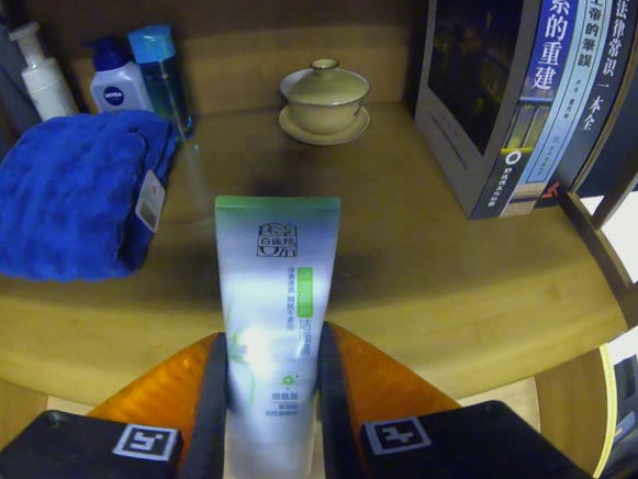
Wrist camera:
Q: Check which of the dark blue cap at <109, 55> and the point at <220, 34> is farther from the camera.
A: the point at <220, 34>
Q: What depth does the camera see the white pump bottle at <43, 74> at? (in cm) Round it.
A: 27 centimetres
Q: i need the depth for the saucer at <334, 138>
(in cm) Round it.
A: 36 centimetres
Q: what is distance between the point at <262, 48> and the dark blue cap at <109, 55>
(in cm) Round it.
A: 18 centimetres
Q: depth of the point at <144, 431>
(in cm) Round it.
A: 7 centimetres
